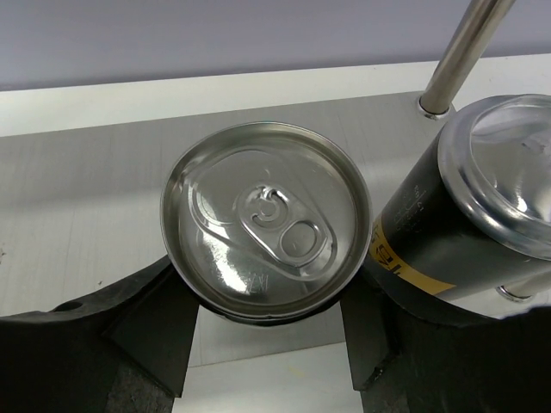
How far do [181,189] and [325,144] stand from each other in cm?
4.8

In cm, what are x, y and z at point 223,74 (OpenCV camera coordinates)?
(-7.2, -15.8, 40.9)

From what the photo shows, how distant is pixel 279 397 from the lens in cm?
24.8

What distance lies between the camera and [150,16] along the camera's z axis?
0.34 m

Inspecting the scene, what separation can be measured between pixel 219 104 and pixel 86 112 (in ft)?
0.48

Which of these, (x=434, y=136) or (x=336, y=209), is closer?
(x=336, y=209)

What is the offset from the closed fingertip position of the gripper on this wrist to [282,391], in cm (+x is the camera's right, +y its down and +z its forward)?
(0.5, 12.0, 10.1)

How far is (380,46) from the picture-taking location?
1.327 feet

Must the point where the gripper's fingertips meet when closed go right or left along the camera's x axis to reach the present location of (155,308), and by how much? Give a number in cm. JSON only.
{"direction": "left", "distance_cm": 2.3}

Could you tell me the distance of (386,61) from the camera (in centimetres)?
42.4

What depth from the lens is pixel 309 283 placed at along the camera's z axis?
0.317ft

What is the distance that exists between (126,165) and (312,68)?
262mm

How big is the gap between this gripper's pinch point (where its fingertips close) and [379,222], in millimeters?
54

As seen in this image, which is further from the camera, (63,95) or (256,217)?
(63,95)

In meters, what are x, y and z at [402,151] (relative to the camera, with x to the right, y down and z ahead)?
(0.097, -0.044, 0.274)

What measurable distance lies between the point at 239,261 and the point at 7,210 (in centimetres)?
23.8

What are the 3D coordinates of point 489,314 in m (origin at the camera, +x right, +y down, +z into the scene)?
(0.021, 0.011, 0.033)

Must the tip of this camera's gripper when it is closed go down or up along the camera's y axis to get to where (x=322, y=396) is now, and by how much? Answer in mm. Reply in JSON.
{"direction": "down", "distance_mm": 33}

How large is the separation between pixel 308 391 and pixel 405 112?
0.790ft

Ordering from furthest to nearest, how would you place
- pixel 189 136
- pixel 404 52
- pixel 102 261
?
pixel 404 52, pixel 189 136, pixel 102 261

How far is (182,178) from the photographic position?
0.347ft

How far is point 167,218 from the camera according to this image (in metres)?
0.10

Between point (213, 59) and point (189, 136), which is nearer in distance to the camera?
point (189, 136)

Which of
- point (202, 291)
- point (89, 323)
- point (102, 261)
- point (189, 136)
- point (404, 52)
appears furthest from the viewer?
point (404, 52)

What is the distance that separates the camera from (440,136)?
103 millimetres

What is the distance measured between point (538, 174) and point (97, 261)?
0.795 feet

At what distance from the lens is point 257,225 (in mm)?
100
